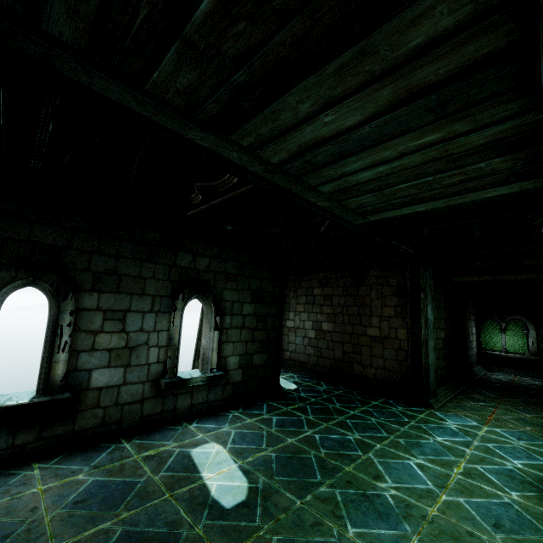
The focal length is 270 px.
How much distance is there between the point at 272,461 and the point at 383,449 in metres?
2.24

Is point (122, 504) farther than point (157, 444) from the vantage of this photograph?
No

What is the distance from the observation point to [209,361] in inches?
261

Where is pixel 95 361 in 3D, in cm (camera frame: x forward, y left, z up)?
(504, 327, -166)

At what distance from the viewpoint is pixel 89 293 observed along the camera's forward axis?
5.05m

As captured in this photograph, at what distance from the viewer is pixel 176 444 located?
5.02 m

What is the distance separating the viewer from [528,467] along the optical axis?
482cm

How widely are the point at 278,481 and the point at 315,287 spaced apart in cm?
815

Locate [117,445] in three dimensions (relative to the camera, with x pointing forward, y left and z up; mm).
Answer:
(4859, 2756, -3121)

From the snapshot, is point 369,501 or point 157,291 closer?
point 369,501

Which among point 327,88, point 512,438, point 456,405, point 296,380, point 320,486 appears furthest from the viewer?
point 296,380

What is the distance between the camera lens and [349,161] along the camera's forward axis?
10.8ft

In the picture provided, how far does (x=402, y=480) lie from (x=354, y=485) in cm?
84

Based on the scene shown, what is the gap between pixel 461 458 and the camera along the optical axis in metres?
5.03

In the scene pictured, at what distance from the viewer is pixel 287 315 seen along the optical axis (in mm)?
12547

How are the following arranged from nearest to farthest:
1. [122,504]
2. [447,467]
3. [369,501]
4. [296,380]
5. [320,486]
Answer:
[122,504] < [369,501] < [320,486] < [447,467] < [296,380]

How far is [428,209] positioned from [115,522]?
6.37 m

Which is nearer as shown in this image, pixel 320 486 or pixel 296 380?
pixel 320 486

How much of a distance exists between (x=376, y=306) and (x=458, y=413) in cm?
371

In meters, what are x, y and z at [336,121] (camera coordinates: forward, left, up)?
(2.62, -0.63, 1.44)

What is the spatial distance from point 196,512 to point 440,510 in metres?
3.22

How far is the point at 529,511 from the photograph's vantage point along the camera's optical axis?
371 cm

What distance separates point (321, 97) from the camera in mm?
2328
